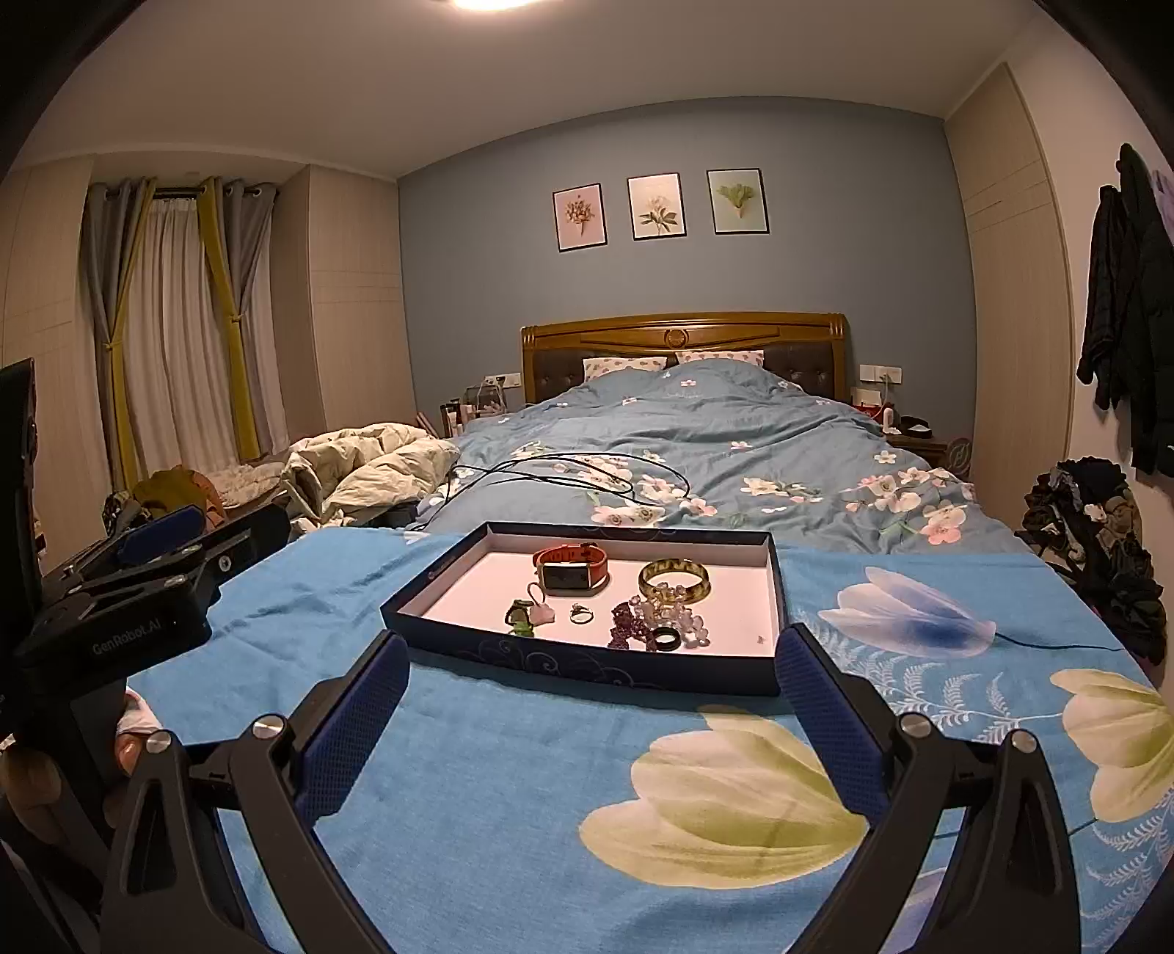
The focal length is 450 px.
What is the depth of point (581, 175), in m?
2.097
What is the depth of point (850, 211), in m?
1.703
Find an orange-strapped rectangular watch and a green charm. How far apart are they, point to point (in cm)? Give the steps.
Orange-strapped rectangular watch: pixel (571, 569), depth ~ 38.8 cm
Green charm: pixel (519, 616), depth ~ 34.3 cm
Offset across the image ~ 5.1 cm
Depth offset = 38.8 - 34.3 = 4.5 cm
Straight-line distance = sqrt(offset across the image**2 + depth offset**2) = sqrt(5.1**2 + 4.5**2) = 6.8 cm
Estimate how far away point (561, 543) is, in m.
0.462
